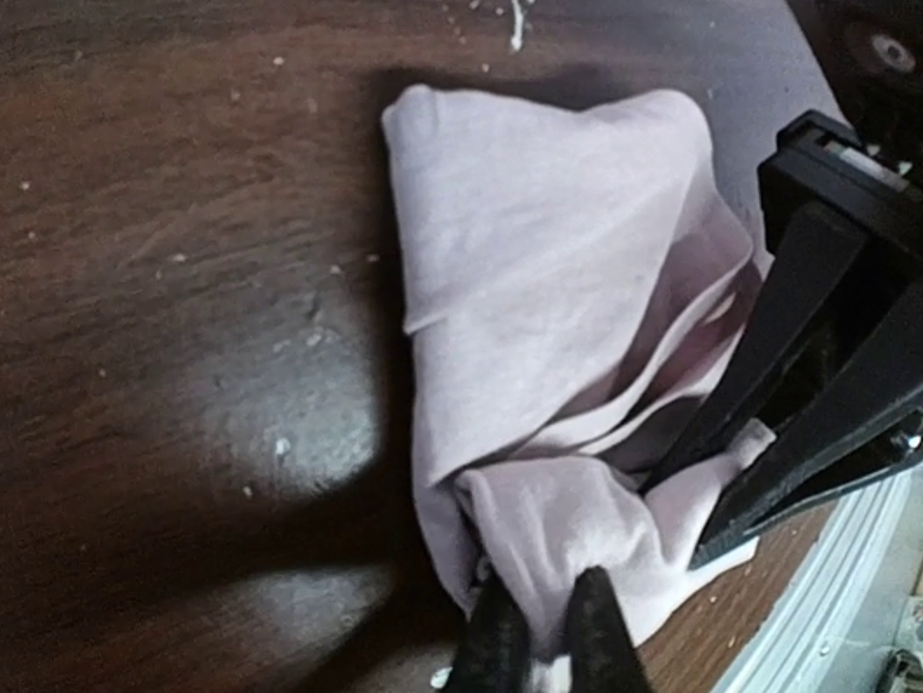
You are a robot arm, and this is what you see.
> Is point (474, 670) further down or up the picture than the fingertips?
down
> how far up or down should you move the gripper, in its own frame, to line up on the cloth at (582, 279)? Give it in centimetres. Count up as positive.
4.3
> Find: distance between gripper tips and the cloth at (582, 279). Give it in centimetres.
5.7
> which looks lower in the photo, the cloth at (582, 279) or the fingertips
the fingertips
